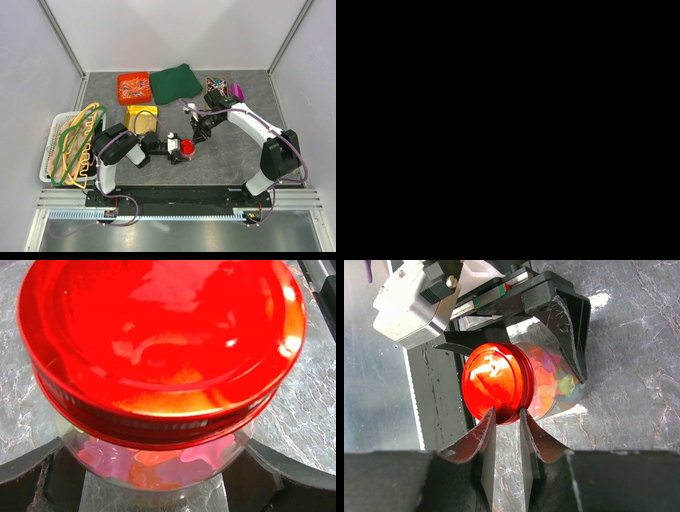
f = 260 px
The distance from the fingertips to the jar located at (161, 463) is 2.8 in.
